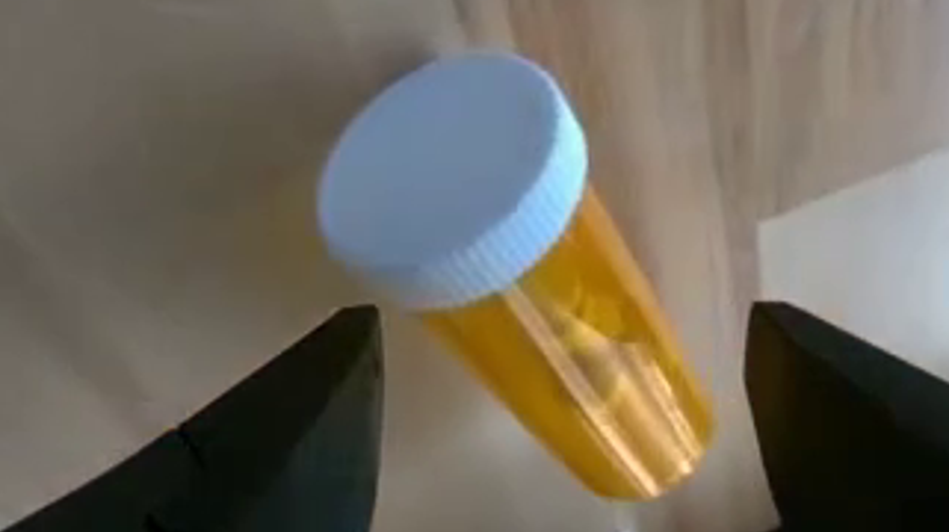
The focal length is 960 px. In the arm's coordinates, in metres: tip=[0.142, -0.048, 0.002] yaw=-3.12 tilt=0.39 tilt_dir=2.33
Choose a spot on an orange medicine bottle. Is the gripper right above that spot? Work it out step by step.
Orange medicine bottle: pixel (465, 226)
Where the gripper would land: (583, 340)
Offset right in the image ≈ -0.014 m
Offset up in the image ≈ 0.025 m
Image right, in the arm's axes = (cos(yaw), sin(yaw)) = (cos(-3.12), sin(-3.12)) = (-1.000, -0.022)
Image up, in the arm's axes = (-sin(yaw), cos(yaw)) = (0.022, -1.000)
Move = offset right · image right + offset up · image up = -0.014 · (-1.000, -0.022) + 0.025 · (0.022, -1.000) = (0.015, -0.025) m
New position = tip + move = (0.142, -0.048) + (0.015, -0.025) = (0.157, -0.073) m
Length of the move = √(0.015² + (-0.025)²) = 0.029 m
Lined up (within 0.02 m)? 0.029 ≥ 0.02, so no
